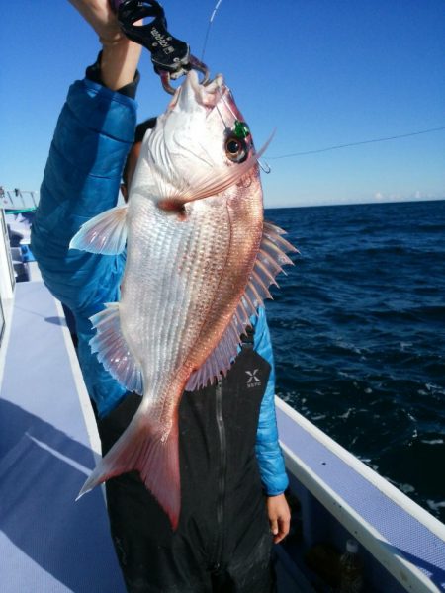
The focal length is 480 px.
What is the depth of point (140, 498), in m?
1.004
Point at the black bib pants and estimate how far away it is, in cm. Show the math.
Pixel: (206, 495)
Edge pixels: (176, 592), (249, 339)
Size in pixels = √((249 - 176)² + (592 - 339)²) = 263 px
Actual size ≈ 58.0 cm
Depth = focal length · actual size / size in pixels = 480 · 58.0 / 263 = 105.9 cm
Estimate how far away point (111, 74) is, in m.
0.775
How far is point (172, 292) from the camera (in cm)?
83.7
